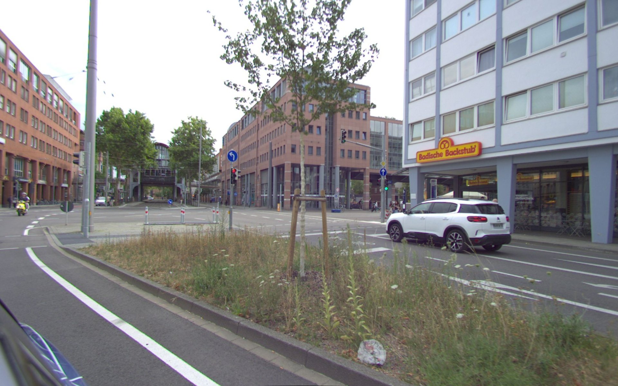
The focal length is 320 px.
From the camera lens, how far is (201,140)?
6560 centimetres

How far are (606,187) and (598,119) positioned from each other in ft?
8.41

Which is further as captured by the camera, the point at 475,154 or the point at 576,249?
the point at 475,154

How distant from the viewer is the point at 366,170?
52737mm

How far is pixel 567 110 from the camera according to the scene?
13.3 m

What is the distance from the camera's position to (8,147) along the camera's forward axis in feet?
144

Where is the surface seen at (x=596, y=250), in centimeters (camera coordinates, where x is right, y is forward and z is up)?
(1024, 1123, -198)

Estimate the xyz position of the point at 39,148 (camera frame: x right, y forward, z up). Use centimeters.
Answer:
(-4538, 5497, 720)

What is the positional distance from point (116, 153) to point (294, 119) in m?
61.3

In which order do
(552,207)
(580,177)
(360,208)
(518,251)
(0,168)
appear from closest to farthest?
1. (518,251)
2. (580,177)
3. (552,207)
4. (0,168)
5. (360,208)

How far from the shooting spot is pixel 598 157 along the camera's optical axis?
1262 centimetres

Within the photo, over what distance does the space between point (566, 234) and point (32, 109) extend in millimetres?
68501

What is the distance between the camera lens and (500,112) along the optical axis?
52.2ft

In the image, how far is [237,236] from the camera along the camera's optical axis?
9.27 m

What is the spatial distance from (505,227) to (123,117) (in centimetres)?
5447

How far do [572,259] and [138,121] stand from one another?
2247 inches

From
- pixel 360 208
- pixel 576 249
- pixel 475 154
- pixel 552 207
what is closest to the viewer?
pixel 576 249

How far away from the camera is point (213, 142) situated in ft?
219

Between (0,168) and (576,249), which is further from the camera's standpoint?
(0,168)

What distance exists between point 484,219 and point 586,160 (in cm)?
997

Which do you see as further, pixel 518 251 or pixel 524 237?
pixel 518 251

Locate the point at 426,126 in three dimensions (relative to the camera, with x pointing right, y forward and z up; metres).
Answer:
(7.90, 20.65, 4.06)

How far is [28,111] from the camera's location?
50.6 metres
